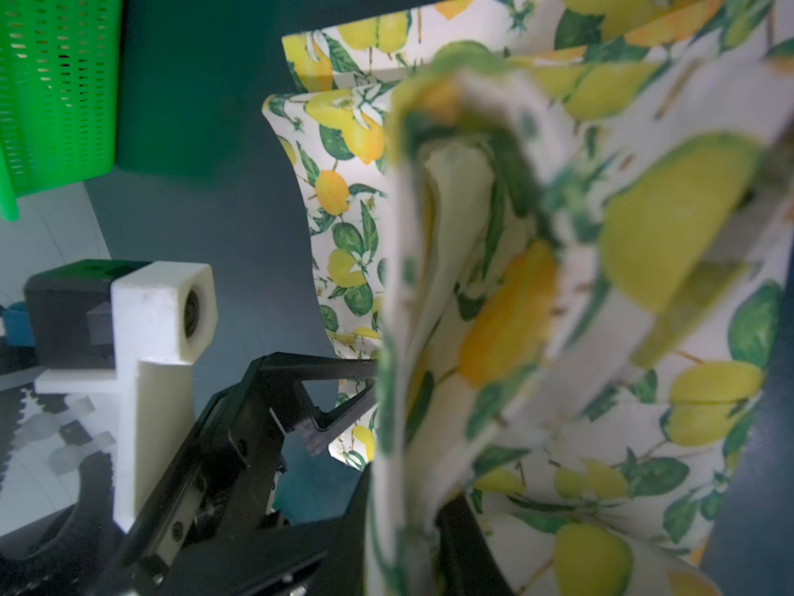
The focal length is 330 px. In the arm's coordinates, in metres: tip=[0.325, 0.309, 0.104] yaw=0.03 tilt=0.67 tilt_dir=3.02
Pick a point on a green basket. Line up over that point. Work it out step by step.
Green basket: pixel (31, 93)
Spot straight below the gripper: (507, 348)
Gap right in the image ≈ -0.372 m
Gap up in the image ≈ 0.120 m
Image right, in the arm's axes = (cos(yaw), sin(yaw)) = (cos(0.03), sin(0.03)) = (1.000, 0.030)
Image up, in the arm's axes = (-sin(yaw), cos(yaw)) = (-0.030, 1.000)
Move = gap right × image right + gap up × image up = -0.372 × (1.000, 0.030) + 0.120 × (-0.030, 1.000) = (-0.376, 0.109) m
Target = tip + move = (0.325, 0.309) + (-0.376, 0.109) = (-0.051, 0.418) m
Distance to move = √((-0.376)² + 0.109²) = 0.391 m
Lined up already (within 0.02 m)? 0.391 ≥ 0.02, so no
